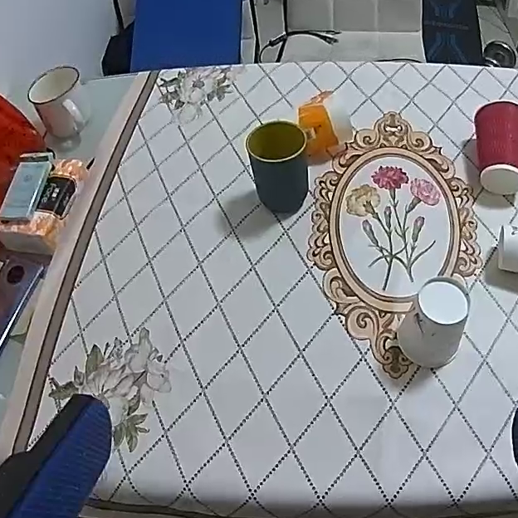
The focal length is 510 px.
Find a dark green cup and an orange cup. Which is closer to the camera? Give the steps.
Dark green cup: at (277, 167), depth ≈ 58.4 cm
Orange cup: at (320, 124), depth ≈ 66.8 cm
Depths: 58.4 < 66.8
Closer: dark green cup
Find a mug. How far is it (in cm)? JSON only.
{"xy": [57, 100], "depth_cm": 71.2}
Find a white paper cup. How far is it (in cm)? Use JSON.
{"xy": [435, 323], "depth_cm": 47.5}
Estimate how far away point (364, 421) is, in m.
0.509
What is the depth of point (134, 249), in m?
0.646
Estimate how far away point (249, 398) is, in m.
0.529
